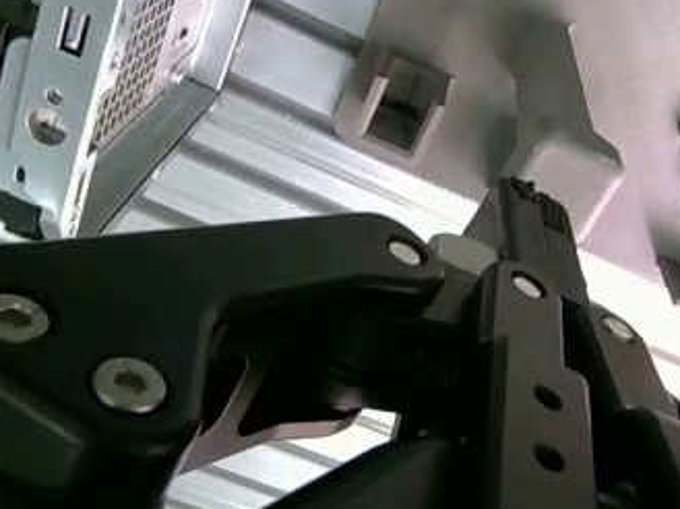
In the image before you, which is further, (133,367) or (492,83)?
(492,83)

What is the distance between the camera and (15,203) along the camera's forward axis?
23.0 cm

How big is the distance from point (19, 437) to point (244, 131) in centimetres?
33.3

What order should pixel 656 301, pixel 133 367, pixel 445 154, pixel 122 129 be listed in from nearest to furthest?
pixel 133 367 → pixel 122 129 → pixel 445 154 → pixel 656 301

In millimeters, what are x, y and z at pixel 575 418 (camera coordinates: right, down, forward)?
(27, 19, 90)

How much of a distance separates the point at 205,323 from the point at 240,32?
0.989 feet

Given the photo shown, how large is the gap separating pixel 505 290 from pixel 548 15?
255 mm

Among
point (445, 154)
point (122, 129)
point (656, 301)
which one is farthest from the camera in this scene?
point (656, 301)

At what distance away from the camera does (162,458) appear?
0.075 meters

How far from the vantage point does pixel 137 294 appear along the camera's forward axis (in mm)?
89

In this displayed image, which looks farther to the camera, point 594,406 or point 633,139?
point 633,139

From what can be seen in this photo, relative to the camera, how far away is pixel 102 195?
281mm

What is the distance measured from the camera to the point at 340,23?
1.193 feet

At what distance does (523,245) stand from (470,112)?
0.236 metres

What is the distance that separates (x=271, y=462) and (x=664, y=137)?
0.299 metres

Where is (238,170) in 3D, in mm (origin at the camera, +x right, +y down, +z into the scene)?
(-48, -40, 409)

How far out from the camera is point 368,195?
404 mm

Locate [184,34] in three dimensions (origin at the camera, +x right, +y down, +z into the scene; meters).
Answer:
(-0.061, -0.088, 0.341)

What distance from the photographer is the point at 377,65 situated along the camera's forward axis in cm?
34.1

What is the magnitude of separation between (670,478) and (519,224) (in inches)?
2.73

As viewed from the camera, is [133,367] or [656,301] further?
[656,301]

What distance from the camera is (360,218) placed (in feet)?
0.396

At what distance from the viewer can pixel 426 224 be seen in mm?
407
